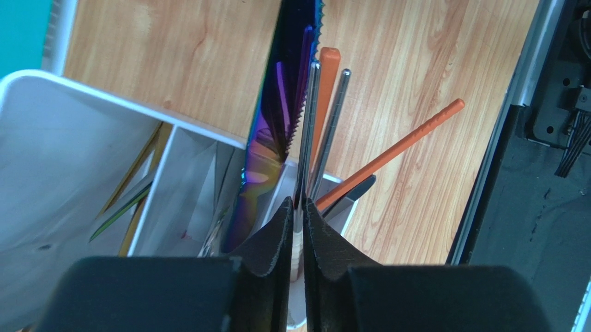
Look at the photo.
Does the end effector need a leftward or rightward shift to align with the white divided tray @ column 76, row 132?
The answer is left.
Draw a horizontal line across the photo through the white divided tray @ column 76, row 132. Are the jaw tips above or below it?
In the photo, the jaw tips are below the white divided tray @ column 76, row 132.
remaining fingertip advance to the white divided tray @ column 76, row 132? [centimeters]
It's 1.7 centimeters.
